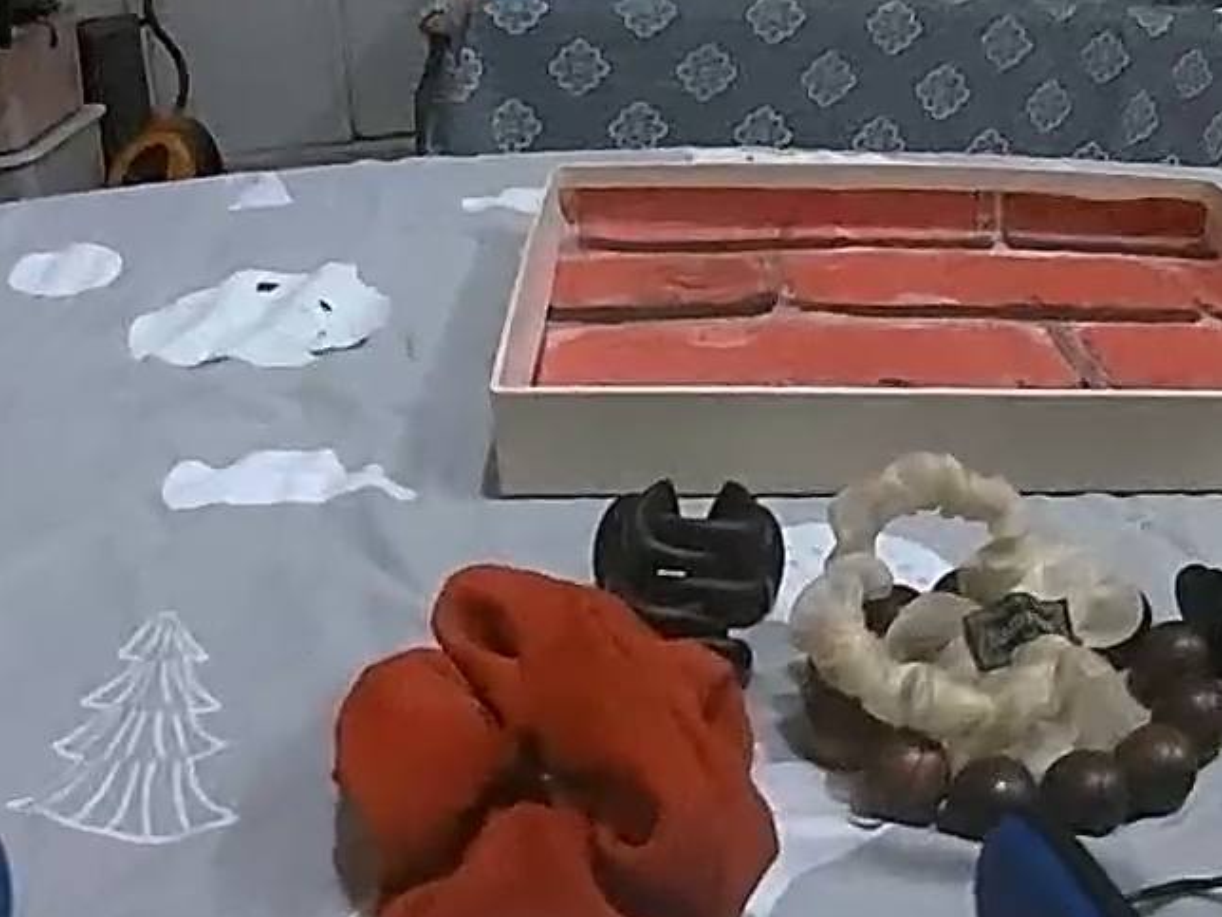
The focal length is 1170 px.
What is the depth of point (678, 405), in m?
0.320
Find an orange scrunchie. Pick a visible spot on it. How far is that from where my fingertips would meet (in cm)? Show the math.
Where the fingertips would meet: pixel (483, 775), depth ≈ 13.1 cm
Orange scrunchie: pixel (553, 796), depth ≈ 19.6 cm
Forward = object depth − fingertip depth = 19.6 − 13.1 = 6.5 cm
Right of the fingertips ≈ 1.2 cm
Down from the fingertips ≈ 2.1 cm
Distance = √(forward² + right² + down²) = √(6.5² + 1.2² + 2.1²) = 6.9 cm
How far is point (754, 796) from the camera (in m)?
0.187
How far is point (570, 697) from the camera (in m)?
0.194
